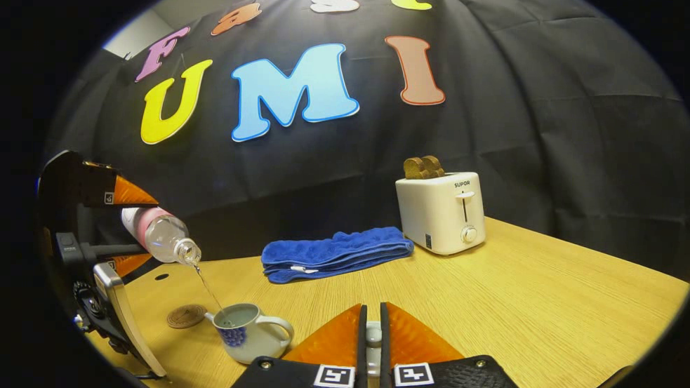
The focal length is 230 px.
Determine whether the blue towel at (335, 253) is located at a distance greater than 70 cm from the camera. No.
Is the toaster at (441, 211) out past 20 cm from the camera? Yes.
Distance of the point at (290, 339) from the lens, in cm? Approx. 18.7 cm.
